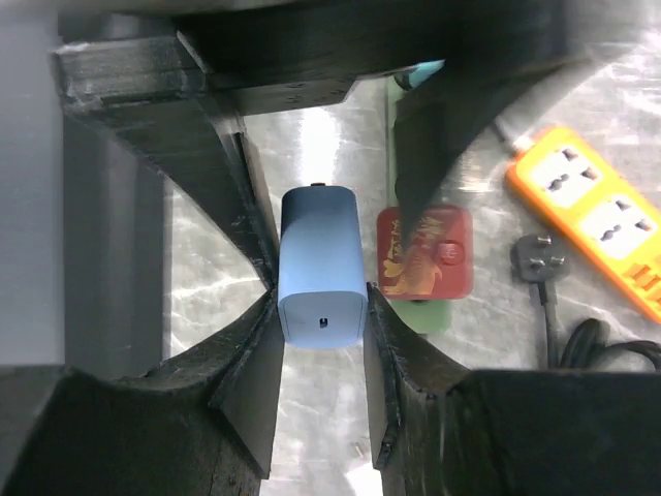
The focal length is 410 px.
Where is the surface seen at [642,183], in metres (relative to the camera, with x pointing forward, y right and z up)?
(0.301, 0.228, 0.047)

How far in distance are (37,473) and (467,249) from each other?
23.3 centimetres

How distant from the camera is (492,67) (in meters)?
0.087

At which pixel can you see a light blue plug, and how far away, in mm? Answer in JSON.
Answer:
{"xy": [321, 271], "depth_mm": 121}

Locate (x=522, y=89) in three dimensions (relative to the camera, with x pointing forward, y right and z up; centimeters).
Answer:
(8.5, 3.9, 3.3)

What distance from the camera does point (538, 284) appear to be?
301 mm

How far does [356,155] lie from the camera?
0.345 m

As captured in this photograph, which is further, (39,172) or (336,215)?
(39,172)

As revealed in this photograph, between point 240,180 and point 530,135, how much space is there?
0.928 ft

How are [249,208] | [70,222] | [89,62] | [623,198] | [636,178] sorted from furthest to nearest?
[70,222]
[636,178]
[623,198]
[249,208]
[89,62]

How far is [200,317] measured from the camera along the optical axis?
379 millimetres

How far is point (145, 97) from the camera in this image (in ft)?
0.227

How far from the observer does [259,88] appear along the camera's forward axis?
0.115m

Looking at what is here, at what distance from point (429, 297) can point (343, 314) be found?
144 millimetres

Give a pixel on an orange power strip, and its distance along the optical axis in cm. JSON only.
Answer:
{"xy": [599, 217], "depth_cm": 28.0}

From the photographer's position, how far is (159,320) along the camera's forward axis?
0.386 metres

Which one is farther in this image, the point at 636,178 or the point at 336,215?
the point at 636,178

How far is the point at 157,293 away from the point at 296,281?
12.30 inches

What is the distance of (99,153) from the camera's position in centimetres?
39.2

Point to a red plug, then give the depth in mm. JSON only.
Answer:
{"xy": [423, 253], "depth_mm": 242}
